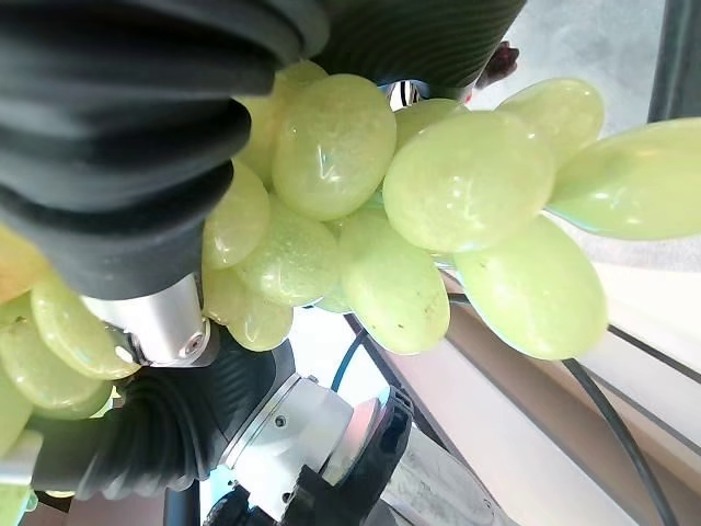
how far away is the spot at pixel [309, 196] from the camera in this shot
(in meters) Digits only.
0.074
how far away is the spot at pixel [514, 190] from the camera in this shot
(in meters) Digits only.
0.060
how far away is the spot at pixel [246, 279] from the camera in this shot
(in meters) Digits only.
0.087
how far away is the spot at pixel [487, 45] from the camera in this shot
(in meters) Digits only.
0.078
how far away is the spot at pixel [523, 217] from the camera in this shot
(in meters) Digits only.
0.063
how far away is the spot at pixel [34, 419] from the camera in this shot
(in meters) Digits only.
0.102
